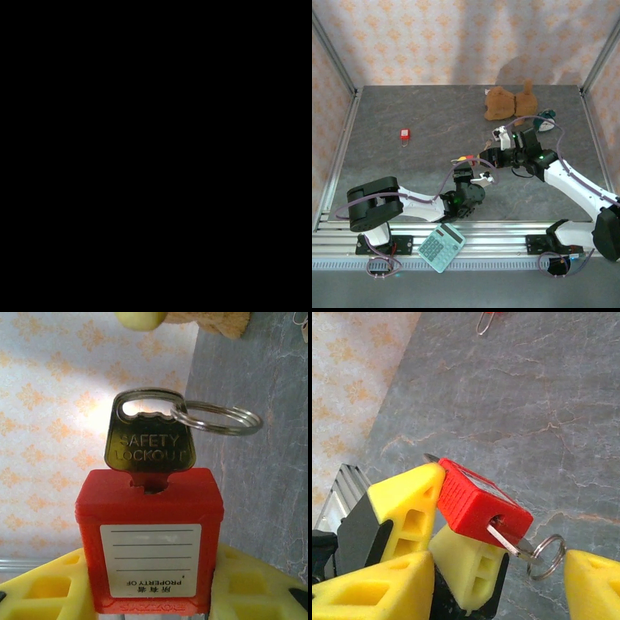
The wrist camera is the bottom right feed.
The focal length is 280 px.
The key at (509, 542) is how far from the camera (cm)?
11.3 cm.
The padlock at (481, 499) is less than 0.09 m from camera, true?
No.
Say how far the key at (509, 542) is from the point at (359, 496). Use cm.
55.3 cm.
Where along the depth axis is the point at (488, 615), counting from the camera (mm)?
152 mm.
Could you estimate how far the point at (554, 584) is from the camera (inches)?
9.9 in.
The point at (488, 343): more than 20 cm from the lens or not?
Yes.
